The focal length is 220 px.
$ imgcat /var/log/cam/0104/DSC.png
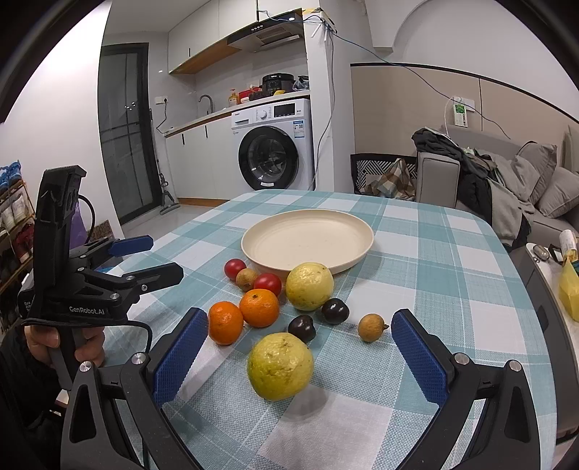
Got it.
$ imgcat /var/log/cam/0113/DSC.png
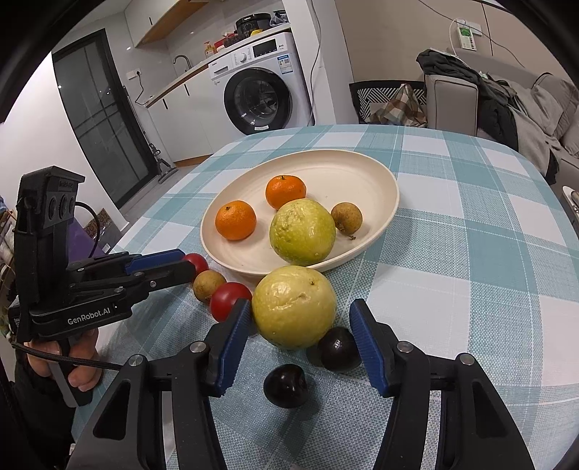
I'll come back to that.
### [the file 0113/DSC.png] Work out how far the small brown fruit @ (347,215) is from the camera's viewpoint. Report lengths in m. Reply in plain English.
Close to 0.181 metres.

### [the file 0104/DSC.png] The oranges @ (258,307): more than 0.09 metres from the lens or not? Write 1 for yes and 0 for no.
1

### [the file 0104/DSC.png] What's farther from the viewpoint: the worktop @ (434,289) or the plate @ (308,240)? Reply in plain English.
The plate is deeper.

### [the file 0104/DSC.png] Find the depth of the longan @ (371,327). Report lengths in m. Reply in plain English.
About 0.184 metres.

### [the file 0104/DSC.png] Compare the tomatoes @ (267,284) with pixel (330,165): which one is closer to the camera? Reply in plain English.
The tomatoes @ (267,284) is nearer.

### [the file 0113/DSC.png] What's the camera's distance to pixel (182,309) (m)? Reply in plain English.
It's about 0.185 metres away.

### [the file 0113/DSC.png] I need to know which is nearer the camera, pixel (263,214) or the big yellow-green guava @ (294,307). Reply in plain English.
Should be the big yellow-green guava @ (294,307).

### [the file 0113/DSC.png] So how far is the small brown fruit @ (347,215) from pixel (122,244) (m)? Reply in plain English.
Best guess: 0.407 metres.

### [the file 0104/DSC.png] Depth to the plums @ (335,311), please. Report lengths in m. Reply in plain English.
0.211 metres, roughly.

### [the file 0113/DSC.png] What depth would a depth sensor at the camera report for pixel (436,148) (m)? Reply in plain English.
I'd say 0.292 metres.

